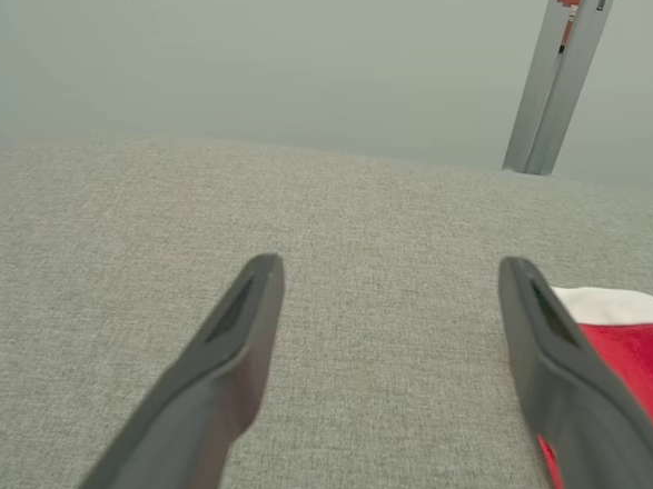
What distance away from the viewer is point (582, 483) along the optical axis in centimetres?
6.7

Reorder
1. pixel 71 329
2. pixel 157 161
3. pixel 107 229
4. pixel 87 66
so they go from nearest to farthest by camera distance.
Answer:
pixel 71 329, pixel 107 229, pixel 157 161, pixel 87 66

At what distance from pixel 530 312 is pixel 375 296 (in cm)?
19.8

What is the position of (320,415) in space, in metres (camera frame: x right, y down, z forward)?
(-0.002, 0.069, 0.222)

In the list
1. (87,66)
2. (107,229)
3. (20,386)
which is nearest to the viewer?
(20,386)

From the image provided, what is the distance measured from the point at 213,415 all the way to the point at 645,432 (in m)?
0.057

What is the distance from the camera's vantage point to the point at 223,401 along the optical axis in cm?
7.9

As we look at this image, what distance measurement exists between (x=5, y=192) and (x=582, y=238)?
1.236ft

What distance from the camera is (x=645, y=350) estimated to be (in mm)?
229

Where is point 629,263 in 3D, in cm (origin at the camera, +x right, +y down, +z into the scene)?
(19.1, 1.2, 32.8)

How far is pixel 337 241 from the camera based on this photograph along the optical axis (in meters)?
0.323

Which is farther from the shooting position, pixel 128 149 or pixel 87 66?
pixel 87 66

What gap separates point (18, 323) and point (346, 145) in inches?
22.10

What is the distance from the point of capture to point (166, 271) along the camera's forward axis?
29.2 cm

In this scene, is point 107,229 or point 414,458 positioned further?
point 107,229

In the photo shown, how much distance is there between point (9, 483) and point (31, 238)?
0.517ft

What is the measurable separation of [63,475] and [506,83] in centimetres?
66.6

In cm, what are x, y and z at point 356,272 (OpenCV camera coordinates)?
(1.7, 1.5, 30.0)

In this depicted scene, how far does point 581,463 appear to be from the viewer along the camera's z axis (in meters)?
0.068

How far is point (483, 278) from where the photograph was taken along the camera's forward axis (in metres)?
0.301

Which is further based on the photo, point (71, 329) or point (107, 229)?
point (107, 229)

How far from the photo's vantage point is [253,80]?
2.391ft

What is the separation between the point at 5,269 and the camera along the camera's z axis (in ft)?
0.956
